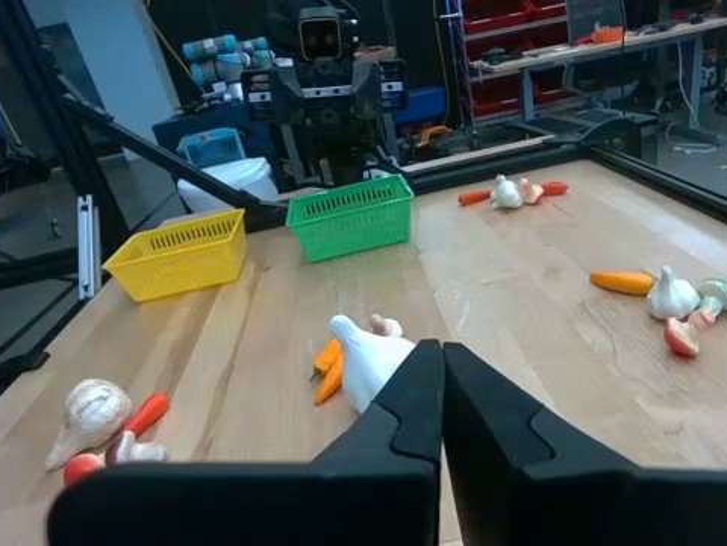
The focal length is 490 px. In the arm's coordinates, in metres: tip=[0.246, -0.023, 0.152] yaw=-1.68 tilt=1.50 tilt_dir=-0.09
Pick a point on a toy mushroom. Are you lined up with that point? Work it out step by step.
Toy mushroom: pixel (721, 298)
Going straight down, the gripper lands: below the picture
Gap right in the picture ≈ 0.194 m
Gap up in the picture ≈ 0.222 m
Picture right, in the arm's axes = (cos(yaw), sin(yaw)) = (cos(-1.68), sin(-1.68)) = (-0.109, -0.994)
Picture up, in the arm's axes = (-sin(yaw), cos(yaw)) = (0.994, -0.109)
Move = gap right × picture right + gap up × picture up = 0.194 × (-0.109, -0.994) + 0.222 × (0.994, -0.109) = (0.200, -0.217) m
New position = tip + move = (0.246, -0.023) + (0.200, -0.217) = (0.446, -0.240) m
Distance to move = √(0.200² + (-0.217)²) = 0.295 m
Lined up (within 0.02 m)? 0.295 ≥ 0.02, so no
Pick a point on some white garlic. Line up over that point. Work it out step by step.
White garlic: pixel (674, 298)
Going straight down, the gripper lands: below the picture
Gap right in the picture ≈ 0.161 m
Gap up in the picture ≈ 0.225 m
Picture right, in the arm's axes = (cos(yaw), sin(yaw)) = (cos(-1.68), sin(-1.68)) = (-0.109, -0.994)
Picture up, in the arm's axes = (-sin(yaw), cos(yaw)) = (0.994, -0.109)
Move = gap right × picture right + gap up × picture up = 0.161 × (-0.109, -0.994) + 0.225 × (0.994, -0.109) = (0.206, -0.185) m
New position = tip + move = (0.246, -0.023) + (0.206, -0.185) = (0.452, -0.208) m
Distance to move = √(0.206² + (-0.185)²) = 0.277 m
Lined up before moving (within 0.02 m)? 0.277 ≥ 0.02, so no
